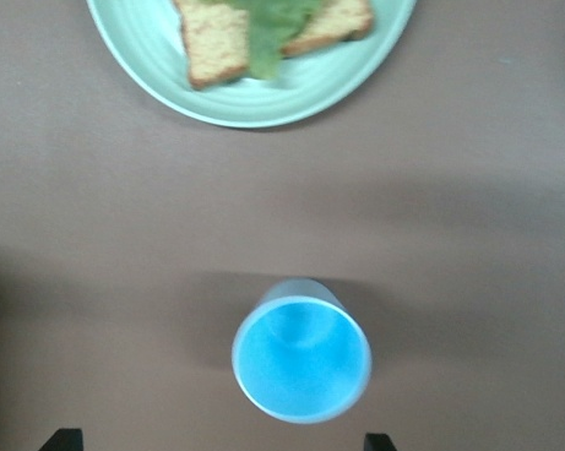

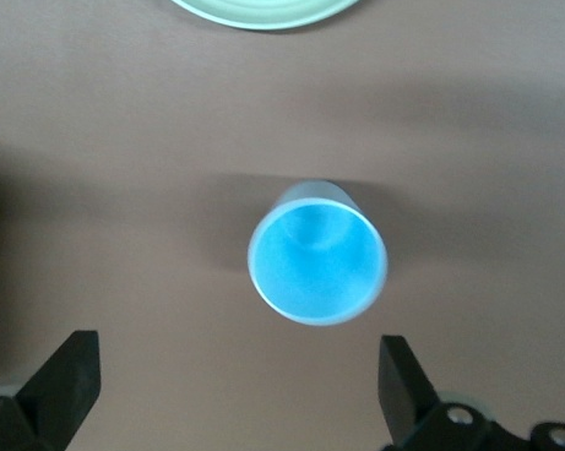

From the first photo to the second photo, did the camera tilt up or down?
down
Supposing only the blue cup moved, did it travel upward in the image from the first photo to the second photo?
yes
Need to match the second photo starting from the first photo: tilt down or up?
down
